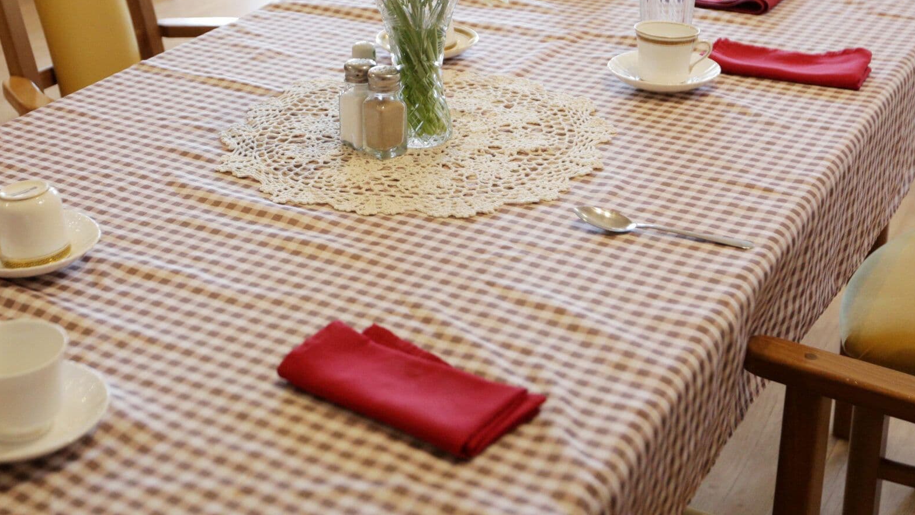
A ruler laid along the silver spoon would read about 18 centimetres.
The depth of the silver spoon is 180 centimetres.
The crochet lace doily lies at roughly 193 centimetres from the camera.
Measured along its longest side, the crochet lace doily is about 42 centimetres.
The red cloth napkin at pixel (x=406, y=387) sits 154 centimetres from the camera.
